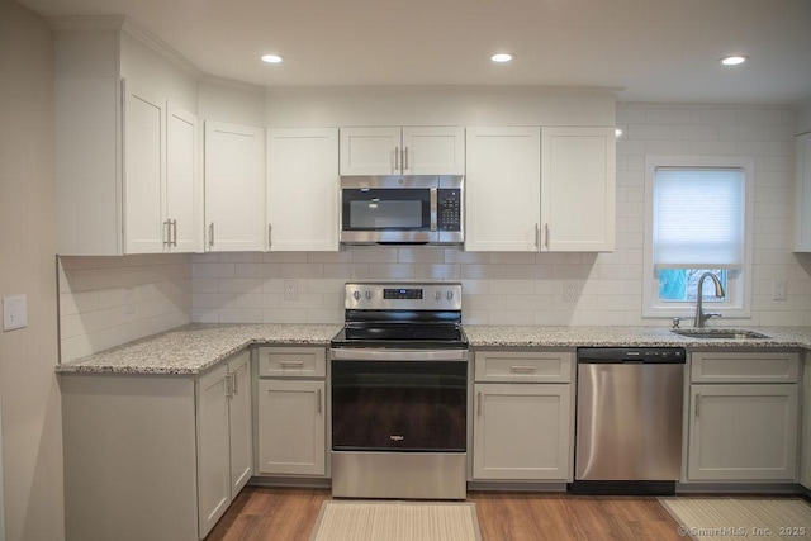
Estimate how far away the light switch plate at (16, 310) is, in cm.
206.4
